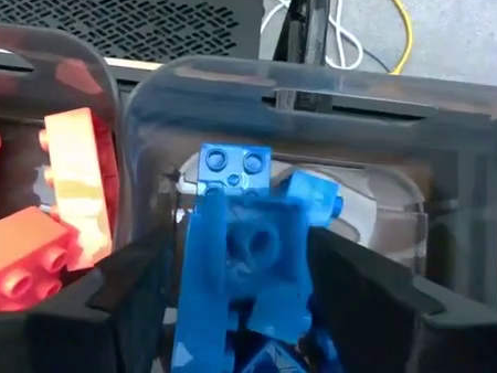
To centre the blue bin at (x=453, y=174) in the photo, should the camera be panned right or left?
right
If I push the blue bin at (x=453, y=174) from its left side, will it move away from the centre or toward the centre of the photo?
away from the centre
